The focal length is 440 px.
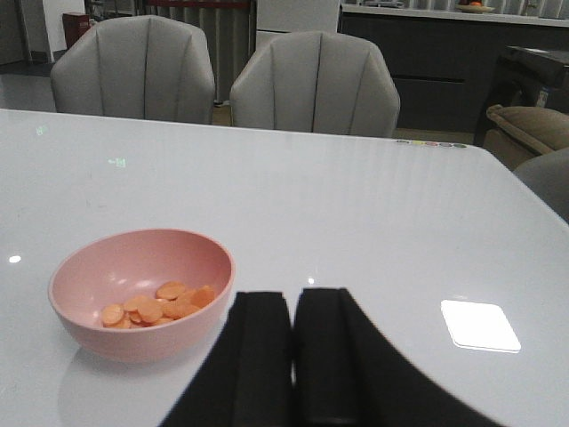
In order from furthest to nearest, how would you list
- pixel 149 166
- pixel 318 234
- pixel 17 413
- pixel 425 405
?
1. pixel 149 166
2. pixel 318 234
3. pixel 17 413
4. pixel 425 405

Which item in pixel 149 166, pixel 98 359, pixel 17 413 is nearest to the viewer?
pixel 17 413

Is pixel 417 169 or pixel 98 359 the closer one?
pixel 98 359

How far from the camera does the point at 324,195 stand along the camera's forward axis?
627 millimetres

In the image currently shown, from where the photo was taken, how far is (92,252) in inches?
14.11

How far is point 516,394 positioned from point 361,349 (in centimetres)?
30.9

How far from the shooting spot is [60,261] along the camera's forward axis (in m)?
0.442

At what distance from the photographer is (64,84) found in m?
1.289

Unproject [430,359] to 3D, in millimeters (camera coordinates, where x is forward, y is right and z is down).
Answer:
(351, 118, 125)

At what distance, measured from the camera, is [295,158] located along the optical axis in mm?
757

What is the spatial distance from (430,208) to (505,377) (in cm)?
29.8

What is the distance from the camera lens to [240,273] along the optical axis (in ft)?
1.449

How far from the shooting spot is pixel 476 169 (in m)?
0.757

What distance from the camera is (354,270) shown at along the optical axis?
45.7 cm

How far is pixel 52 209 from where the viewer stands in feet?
1.772

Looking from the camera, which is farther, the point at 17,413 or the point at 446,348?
the point at 446,348

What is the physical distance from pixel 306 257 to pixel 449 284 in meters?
0.149

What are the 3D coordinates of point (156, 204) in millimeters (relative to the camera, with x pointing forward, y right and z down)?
(570, -164, 2)

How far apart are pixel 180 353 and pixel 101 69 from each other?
1.234 metres

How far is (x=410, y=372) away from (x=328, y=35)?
135.2 centimetres

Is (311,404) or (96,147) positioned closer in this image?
(311,404)

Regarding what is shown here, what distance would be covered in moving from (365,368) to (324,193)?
559mm

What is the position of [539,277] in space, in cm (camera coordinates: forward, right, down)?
(46.8, 27.2, 8.0)
